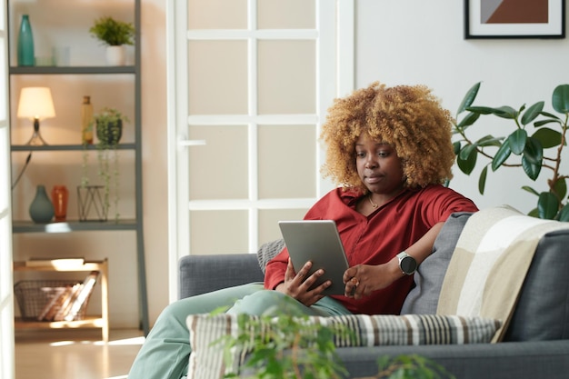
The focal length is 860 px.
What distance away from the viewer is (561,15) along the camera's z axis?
415 cm

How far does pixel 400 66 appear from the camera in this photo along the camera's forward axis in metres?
4.18

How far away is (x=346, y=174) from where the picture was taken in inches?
107

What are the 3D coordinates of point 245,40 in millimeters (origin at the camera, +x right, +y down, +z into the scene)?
(-188, -727, 4188)

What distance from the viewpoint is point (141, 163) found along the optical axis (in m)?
4.69

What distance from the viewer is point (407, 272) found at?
230 centimetres

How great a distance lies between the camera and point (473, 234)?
205 cm

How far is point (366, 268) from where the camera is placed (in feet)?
7.56

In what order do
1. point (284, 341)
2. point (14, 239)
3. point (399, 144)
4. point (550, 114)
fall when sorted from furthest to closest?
point (14, 239) → point (550, 114) → point (399, 144) → point (284, 341)

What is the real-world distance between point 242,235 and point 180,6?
1144 mm

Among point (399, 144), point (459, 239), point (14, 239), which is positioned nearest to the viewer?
point (459, 239)

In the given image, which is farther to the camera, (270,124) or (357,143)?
(270,124)

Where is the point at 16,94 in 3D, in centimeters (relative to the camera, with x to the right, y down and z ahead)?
(-153, -54, 491)

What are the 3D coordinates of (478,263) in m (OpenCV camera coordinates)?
(0.44, 0.17, 1.95)

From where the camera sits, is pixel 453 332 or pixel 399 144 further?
pixel 399 144

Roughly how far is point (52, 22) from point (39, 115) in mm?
603

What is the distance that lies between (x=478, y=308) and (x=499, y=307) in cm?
9

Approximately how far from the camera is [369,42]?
13.7ft

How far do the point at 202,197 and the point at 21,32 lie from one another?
145cm

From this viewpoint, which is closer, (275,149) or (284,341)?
(284,341)

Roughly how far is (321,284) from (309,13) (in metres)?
2.17

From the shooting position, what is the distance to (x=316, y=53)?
4219 millimetres

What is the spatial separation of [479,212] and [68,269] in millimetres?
3016
